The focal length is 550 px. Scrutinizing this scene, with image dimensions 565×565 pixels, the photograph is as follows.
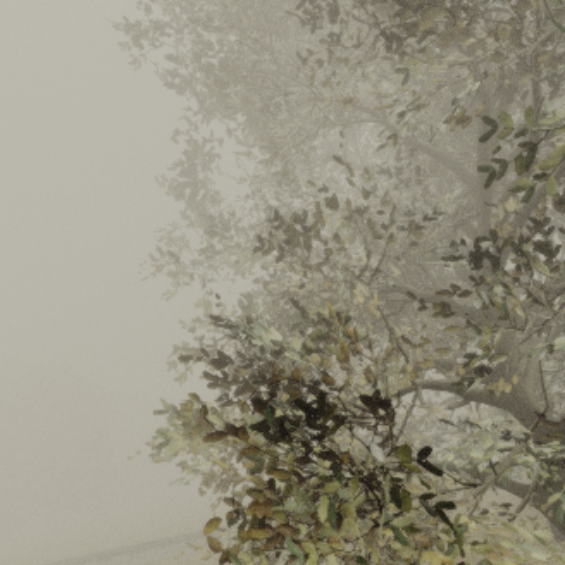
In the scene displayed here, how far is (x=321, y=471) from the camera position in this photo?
4.85 meters

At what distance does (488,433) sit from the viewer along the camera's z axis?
31.6ft

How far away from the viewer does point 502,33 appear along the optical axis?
471 cm

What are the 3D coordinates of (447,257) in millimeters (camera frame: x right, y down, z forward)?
(1728, -265, 5618)

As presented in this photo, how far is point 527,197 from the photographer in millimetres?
4129

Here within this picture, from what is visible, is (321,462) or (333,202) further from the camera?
(333,202)

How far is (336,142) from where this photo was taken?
18180 millimetres

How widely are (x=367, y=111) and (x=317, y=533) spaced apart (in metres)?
7.89

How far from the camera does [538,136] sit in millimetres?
6956

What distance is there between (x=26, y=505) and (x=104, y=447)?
8.24m

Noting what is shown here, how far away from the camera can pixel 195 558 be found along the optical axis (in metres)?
22.3

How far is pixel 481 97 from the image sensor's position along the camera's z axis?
7.90 metres

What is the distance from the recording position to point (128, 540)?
33103 millimetres
